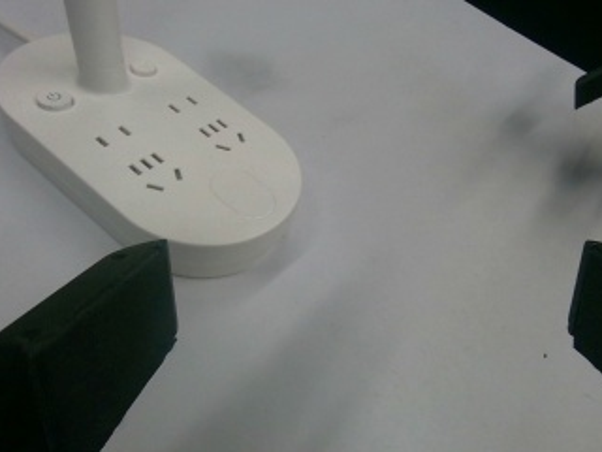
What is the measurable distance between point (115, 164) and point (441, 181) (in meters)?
0.216

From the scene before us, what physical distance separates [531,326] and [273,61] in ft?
0.898

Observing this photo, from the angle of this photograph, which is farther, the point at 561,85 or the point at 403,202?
the point at 561,85

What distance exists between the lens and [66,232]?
210mm

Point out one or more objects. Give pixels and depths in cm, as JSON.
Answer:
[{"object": "plain round disc", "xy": [241, 196], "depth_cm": 20.7}, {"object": "power button", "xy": [53, 96], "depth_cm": 21.5}]

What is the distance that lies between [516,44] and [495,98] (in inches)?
5.81

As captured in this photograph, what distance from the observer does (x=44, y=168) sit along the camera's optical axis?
21.8 cm

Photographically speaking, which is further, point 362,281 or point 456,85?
point 456,85

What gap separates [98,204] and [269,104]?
0.494ft

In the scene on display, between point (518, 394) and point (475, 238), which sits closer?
point (518, 394)

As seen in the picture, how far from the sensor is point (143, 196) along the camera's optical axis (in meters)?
0.194

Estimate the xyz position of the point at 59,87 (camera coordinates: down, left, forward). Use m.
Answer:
(-0.072, 0.125, 0.222)

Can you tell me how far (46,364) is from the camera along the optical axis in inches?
2.27

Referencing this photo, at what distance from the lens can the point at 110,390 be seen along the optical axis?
70 millimetres

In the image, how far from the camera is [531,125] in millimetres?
376

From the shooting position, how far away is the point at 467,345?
0.221 meters

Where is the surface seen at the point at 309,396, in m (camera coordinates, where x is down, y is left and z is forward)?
(0.079, -0.004, 0.189)

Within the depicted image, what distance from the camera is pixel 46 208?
21.5cm
